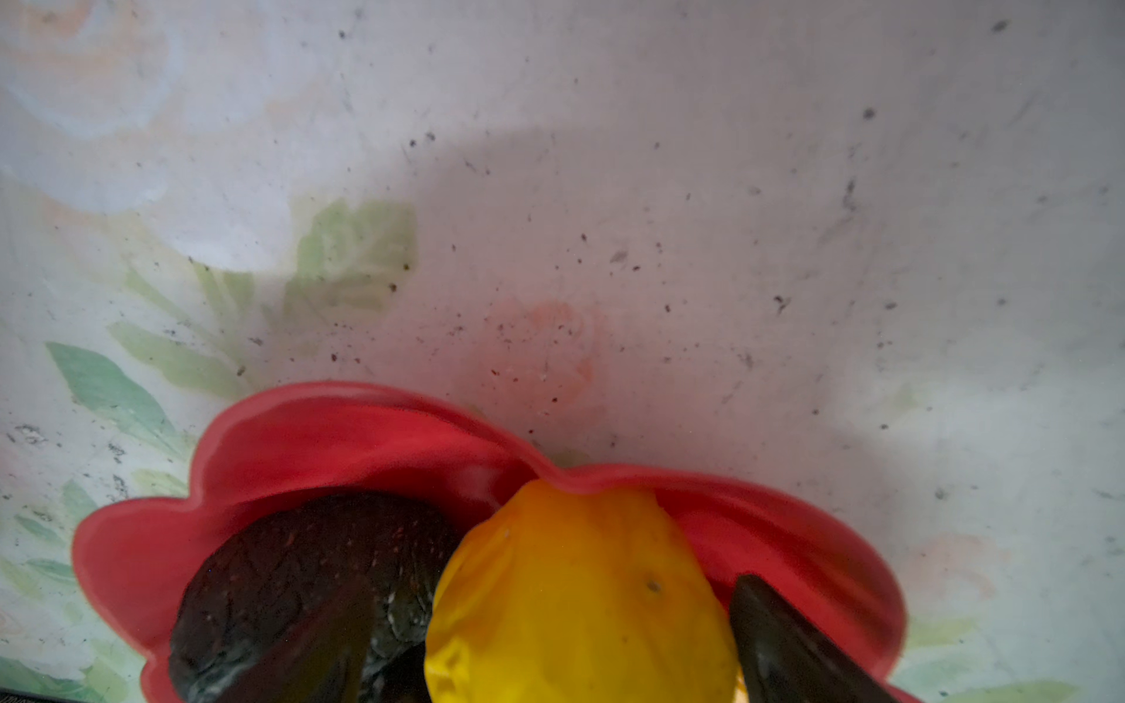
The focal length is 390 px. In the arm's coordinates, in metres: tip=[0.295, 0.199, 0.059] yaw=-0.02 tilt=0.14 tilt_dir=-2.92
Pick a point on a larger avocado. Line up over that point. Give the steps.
Larger avocado: at (283, 565)
Spot straight below the gripper: (555, 591)
Gap right in the image: about -0.078 m
Gap up in the image: about -0.010 m (measured parallel to the ground, though from here the point appears above the landing spot)
Image right, in the arm's axes = (cos(yaw), sin(yaw)) = (cos(-0.02), sin(-0.02)) = (1.000, -0.020)
Image up, in the arm's axes = (-sin(yaw), cos(yaw)) = (0.020, 1.000)
Move = gap right * image right + gap up * image up = -0.078 * (1.000, -0.020) + (-0.010) * (0.020, 1.000) = (-0.078, -0.008) m
Goal = tip + move = (0.295, 0.199) + (-0.078, -0.008) = (0.217, 0.191) m
Length of the move = sqrt((-0.078)^2 + (-0.008)^2) = 0.078 m
Lined up to begin with (within 0.02 m)? 0.078 >= 0.02, so no
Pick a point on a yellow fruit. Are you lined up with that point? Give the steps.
Yellow fruit: at (580, 611)
Spot straight below the gripper: (555, 591)
Gap right in the image: about 0.007 m
Gap up in the image: about 0.008 m (measured parallel to the ground, though from here the point appears below the landing spot)
Image right, in the arm's axes = (cos(yaw), sin(yaw)) = (cos(-0.02), sin(-0.02)) = (1.000, -0.020)
Image up, in the arm's axes = (-sin(yaw), cos(yaw)) = (0.020, 1.000)
Move = gap right * image right + gap up * image up = 0.007 * (1.000, -0.020) + 0.008 * (0.020, 1.000) = (0.007, 0.008) m
Goal = tip + move = (0.295, 0.199) + (0.007, 0.008) = (0.302, 0.207) m
Length of the move = sqrt(0.007^2 + 0.008^2) = 0.011 m
Lined up (within 0.02 m)? 0.011 < 0.02, so yes
